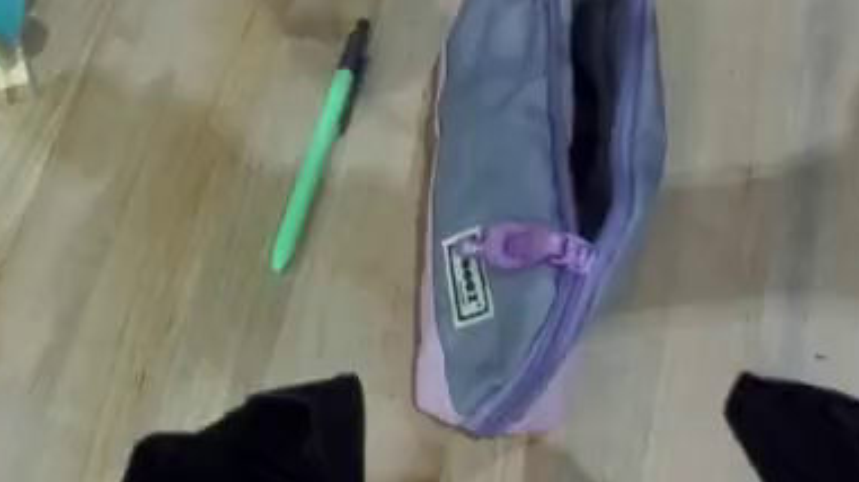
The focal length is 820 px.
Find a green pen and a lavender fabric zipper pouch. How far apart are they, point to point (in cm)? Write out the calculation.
Green pen: pixel (355, 52), depth ≈ 42.5 cm
Lavender fabric zipper pouch: pixel (551, 82), depth ≈ 34.0 cm
Gap across the image ≈ 9.2 cm
Depth gap = 42.5 − 34.0 = 8.5 cm
Distance = √(gap across the image² + depth gap²) = √(9.2² + 8.5²) = 12.5 cm
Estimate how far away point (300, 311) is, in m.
0.395
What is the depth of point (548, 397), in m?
0.368
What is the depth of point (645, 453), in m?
0.386
